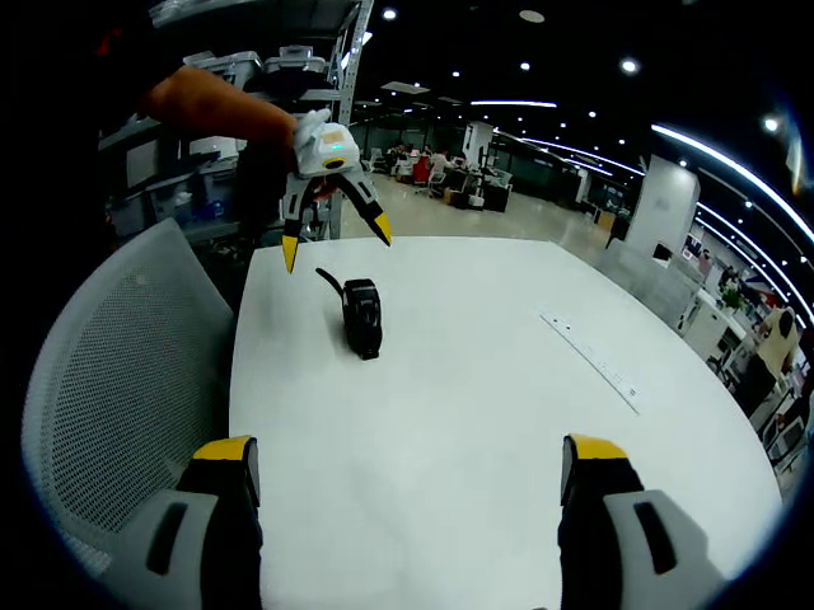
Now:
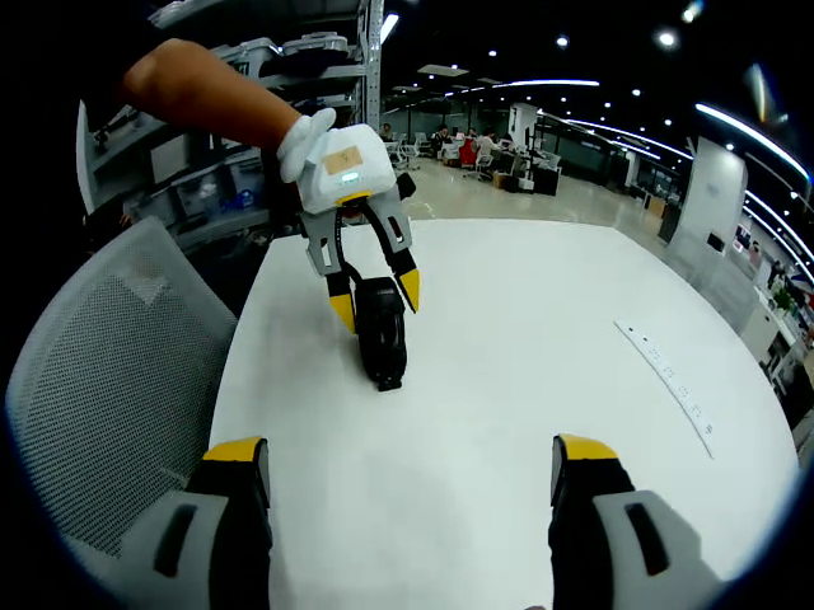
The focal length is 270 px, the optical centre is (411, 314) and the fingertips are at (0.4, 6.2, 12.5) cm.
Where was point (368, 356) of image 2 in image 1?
[354, 336]
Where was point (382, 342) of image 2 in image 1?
[367, 322]
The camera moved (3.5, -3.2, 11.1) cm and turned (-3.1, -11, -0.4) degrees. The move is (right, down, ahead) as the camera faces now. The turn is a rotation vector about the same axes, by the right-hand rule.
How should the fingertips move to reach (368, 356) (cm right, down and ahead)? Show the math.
In image 1: (354, 336)
Lens distortion: small
Corrected for the turn = (354, 336) rotated by (3.1, 11, 0.4) degrees = (407, 321)
Shift in x = 407 - 368 = 39 px
Pixels from centre = 407 - 411 = -4 px
Depth = (focal length * move right - pixels from centre * move ahead) / shift = (270 * 3.5 - (-4) * 11.1) / 39 = (945 - (-44.4)) / 39 = 989.4 / 39 = 25.4 cm
Right of the camera = (x - centre x) * depth / focal length = (368 - 411) * 25.4 / 270 = -4.0 cm
Down from the camera = (y - centre y) * depth / focal length = (356 - 314) * 25.4 / 270 = 4.0 cm
From the fingertips = (right, down, depth) - fingertips = (-4.0, 4.0, 25.4) - (0.4, 6.2, 12.5) = (-4.4, -2.2, 12.9) cm
Would closing now pinch that exact spot? no
